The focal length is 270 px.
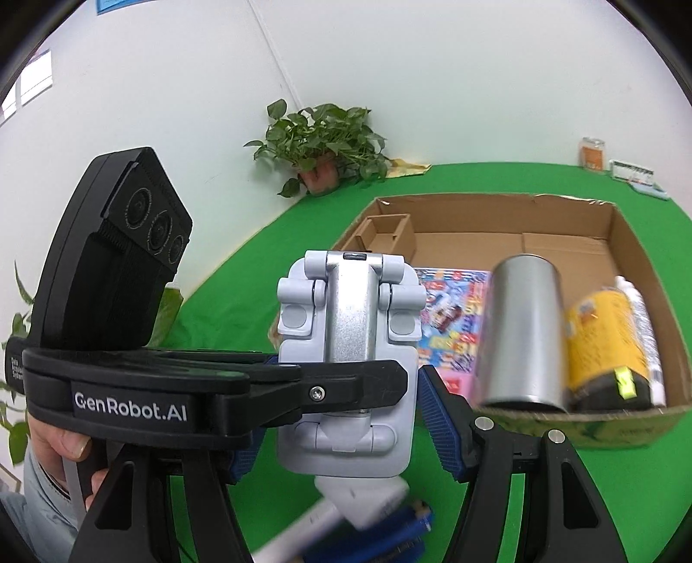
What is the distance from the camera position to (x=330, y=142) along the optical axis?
2.453 ft

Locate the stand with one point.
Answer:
(346, 360)

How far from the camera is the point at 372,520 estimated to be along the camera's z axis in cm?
14.4

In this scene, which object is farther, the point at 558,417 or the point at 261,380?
the point at 558,417

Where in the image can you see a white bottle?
(641,320)

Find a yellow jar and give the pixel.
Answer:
(606, 342)

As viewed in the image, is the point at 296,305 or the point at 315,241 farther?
the point at 315,241

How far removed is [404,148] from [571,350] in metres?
0.908

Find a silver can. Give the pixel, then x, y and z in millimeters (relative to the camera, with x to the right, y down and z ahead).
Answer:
[523, 337], at (139, 29, 175)

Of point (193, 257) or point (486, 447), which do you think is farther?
point (193, 257)

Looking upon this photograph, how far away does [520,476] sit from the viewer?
0.518 ft

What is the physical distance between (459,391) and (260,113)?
103.9 centimetres

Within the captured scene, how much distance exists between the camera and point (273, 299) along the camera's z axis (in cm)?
50.2

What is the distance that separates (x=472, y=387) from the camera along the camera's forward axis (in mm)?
199

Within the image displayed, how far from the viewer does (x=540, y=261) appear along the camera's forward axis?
0.689ft

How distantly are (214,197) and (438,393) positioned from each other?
851 millimetres

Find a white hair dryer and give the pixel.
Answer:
(359, 498)

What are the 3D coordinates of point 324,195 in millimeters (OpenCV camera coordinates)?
(-82, -388, 938)

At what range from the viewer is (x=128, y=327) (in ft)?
0.248

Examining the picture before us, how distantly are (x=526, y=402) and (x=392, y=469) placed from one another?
0.363 ft

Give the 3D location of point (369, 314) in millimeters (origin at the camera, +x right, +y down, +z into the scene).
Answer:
(10, 6, 118)

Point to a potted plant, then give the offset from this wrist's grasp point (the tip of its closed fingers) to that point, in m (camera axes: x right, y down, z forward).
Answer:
(320, 147), offset (-0.086, -0.525, 0.625)

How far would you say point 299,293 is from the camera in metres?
0.123
